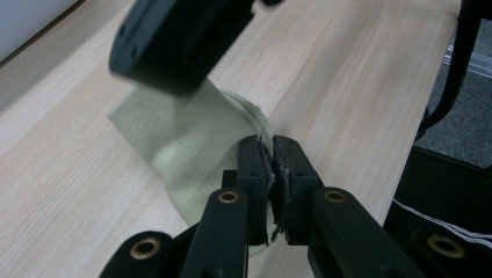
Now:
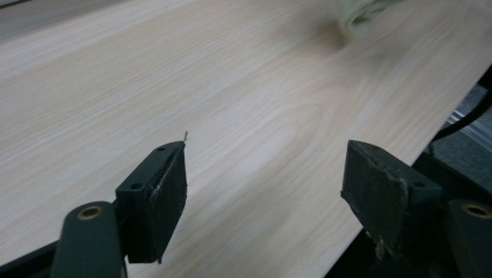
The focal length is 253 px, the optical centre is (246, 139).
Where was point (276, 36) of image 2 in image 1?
[136, 158]
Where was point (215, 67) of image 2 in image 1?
[53, 252]
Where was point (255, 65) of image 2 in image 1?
[110, 224]
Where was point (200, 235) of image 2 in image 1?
out of view
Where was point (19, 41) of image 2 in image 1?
out of view
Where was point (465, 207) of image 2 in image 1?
on the gripper
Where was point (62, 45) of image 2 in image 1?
out of view
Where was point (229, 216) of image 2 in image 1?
out of view
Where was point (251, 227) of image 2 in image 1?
out of view
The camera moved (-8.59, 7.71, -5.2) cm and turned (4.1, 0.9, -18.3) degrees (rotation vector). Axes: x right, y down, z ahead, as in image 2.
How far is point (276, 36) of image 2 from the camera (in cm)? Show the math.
Same point in image 1: (136, 158)
Lens distortion: small
Corrected for the turn = (136, 158) rotated by (-4.1, -0.9, 18.3) degrees = (128, 140)
Disparity in x = 128 − 276 = -148 px
Pixels from centre = 128 − 246 = -118 px
Depth = (focal length × move right − pixels from centre × move ahead) / disparity = (253 × (-8.59) − (-118) × (-5.2)) / (-148) = (-2173.27 − 613.6) / (-148) = -2786.87 / (-148) = 18.8 cm
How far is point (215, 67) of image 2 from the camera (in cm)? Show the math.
Same point in image 1: (53, 252)
Lens distortion: small
Corrected for the turn = (53, 252) rotated by (-4.1, -0.9, 18.3) degrees = (12, 205)
Disparity in x = 12 − 215 = -203 px
Pixels from centre = 12 − 246 = -234 px
Depth = (focal length × move right − pixels from centre × move ahead) / disparity = (253 × (-8.59) − (-234) × (-5.2)) / (-203) = (-2173.27 − 1216.8) / (-203) = -3390.07 / (-203) = 16.7 cm
